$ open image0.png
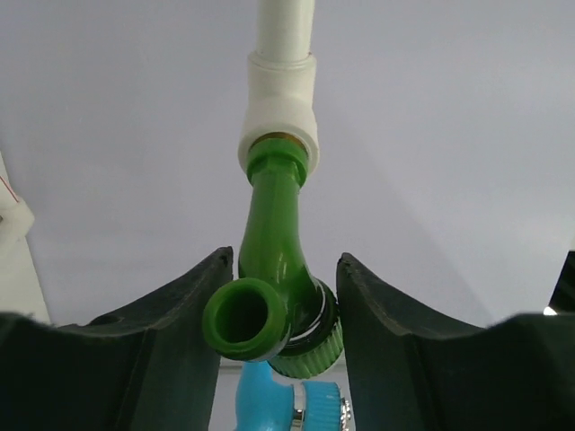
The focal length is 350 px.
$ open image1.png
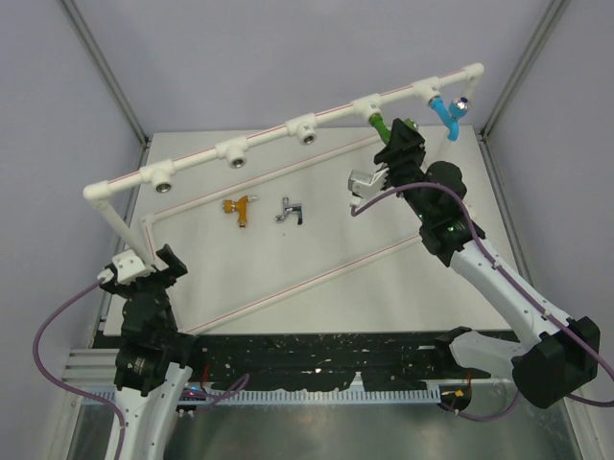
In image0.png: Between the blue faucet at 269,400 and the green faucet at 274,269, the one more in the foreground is the green faucet.
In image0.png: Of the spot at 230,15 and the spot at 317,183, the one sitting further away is the spot at 317,183.
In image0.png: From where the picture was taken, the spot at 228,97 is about 0.490m away.
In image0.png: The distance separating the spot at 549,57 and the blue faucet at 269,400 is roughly 0.583m.
